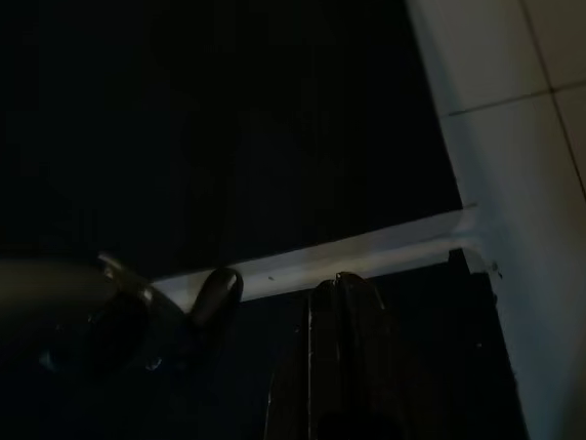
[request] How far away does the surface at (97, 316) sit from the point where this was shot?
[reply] About 0.294 m
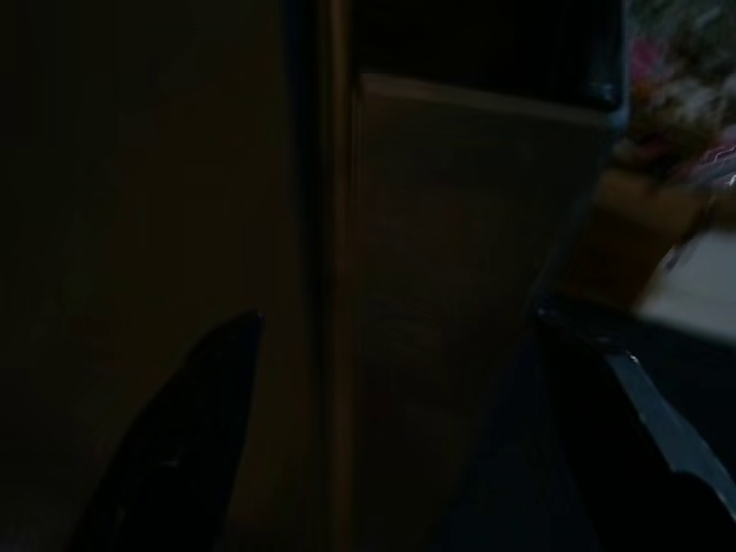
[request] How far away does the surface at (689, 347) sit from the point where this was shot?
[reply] About 0.898 m
